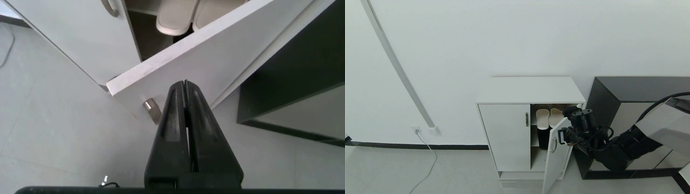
what depth is the spot at <253, 123> at
Use centimetres. Just the number.
93.8

